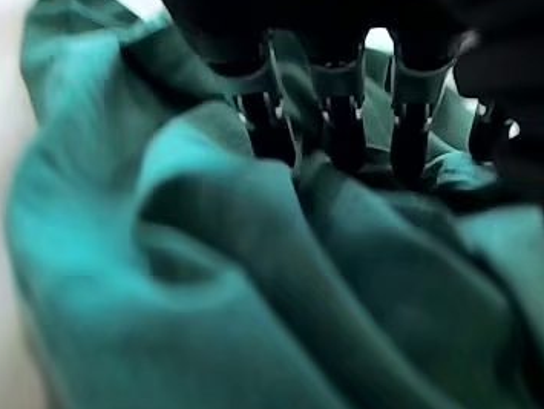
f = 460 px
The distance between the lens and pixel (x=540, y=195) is 5.8 centimetres.
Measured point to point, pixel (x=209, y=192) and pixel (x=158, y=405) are 5.4 centimetres apart.
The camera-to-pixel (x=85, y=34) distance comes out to 22.4 centimetres.
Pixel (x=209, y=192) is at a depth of 13.2 centimetres.
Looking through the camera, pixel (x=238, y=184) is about 13.0 centimetres away.
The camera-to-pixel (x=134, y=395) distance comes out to 10.6 centimetres.
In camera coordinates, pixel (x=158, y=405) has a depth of 10.4 centimetres.
